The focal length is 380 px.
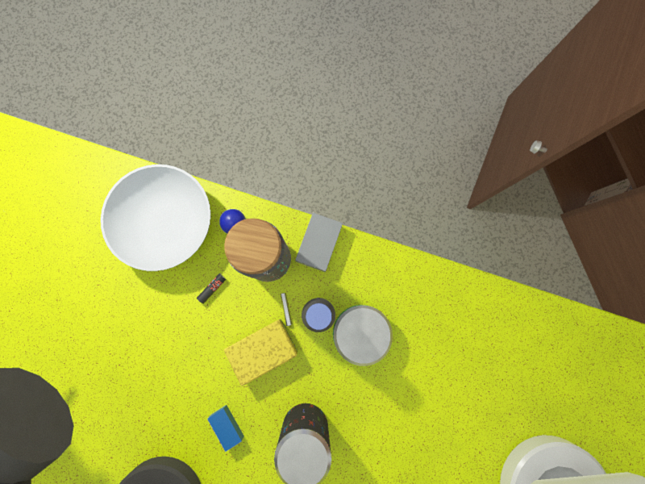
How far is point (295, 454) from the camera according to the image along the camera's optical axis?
44.1 cm

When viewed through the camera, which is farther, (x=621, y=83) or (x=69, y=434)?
(x=621, y=83)

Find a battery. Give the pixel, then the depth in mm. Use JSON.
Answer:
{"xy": [211, 288], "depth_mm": 573}

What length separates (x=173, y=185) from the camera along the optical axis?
23.28 inches

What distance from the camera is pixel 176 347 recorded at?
57.4cm

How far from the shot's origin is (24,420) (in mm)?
308

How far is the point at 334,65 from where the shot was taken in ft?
4.342

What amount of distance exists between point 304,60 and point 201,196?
3.093ft

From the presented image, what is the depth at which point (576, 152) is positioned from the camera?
1278mm

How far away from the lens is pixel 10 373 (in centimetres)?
32.8

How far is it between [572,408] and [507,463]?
0.129 m

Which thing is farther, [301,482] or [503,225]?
[503,225]

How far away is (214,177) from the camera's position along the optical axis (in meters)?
1.258

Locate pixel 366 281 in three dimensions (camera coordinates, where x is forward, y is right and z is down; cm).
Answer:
(59.3, 6.8, 6.2)

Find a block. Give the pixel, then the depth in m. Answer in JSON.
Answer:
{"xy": [318, 242], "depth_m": 0.574}

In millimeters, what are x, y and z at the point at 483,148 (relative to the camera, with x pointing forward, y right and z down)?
(1288, 540, -313)

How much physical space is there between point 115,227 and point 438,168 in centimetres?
101.3

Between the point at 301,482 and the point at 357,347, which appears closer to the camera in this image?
the point at 301,482

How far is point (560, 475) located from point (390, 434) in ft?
0.730

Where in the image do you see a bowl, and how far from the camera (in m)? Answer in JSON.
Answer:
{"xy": [155, 217], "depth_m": 0.598}
